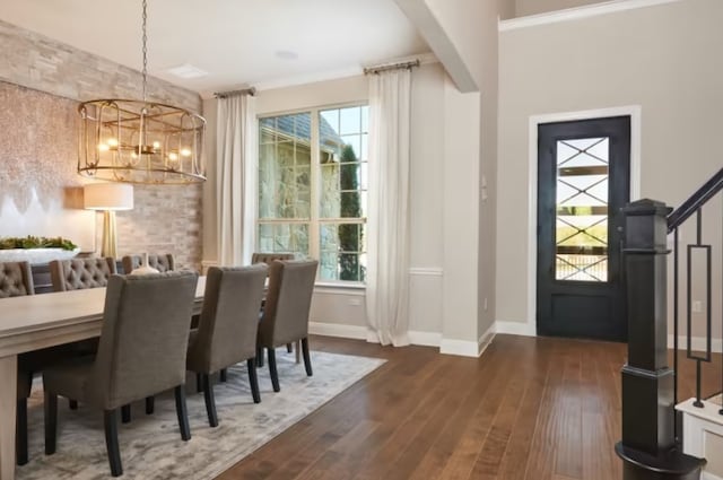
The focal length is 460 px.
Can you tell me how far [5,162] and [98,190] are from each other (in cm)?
77

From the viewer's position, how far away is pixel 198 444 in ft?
8.39

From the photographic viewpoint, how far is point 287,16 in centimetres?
410

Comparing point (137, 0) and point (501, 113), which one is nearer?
point (137, 0)

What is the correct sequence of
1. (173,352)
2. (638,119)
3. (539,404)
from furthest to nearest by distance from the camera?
(638,119) → (539,404) → (173,352)

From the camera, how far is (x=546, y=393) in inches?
133

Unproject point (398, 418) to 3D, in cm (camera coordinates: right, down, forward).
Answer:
(23, 114, 294)

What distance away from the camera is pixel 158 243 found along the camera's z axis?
5.65 m

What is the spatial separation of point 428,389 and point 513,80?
11.9 ft

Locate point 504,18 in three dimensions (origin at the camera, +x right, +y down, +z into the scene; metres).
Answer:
(1.72, -2.66, 5.54)

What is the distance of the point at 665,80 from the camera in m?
4.64

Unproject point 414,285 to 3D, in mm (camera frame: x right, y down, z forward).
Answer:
(569, 489, 4992)

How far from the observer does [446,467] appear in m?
2.33

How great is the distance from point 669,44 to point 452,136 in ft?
7.88

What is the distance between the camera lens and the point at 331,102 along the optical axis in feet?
17.8

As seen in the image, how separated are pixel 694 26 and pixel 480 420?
4418mm

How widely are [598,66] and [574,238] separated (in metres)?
1.84

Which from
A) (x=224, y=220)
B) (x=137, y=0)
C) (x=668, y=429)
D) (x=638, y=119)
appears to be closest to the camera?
(x=668, y=429)

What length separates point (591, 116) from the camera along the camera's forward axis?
4.91m

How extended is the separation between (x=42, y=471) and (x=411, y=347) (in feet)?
10.8

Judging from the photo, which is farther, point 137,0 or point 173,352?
point 137,0

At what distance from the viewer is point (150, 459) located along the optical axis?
2.39 meters

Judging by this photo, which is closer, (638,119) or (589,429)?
(589,429)
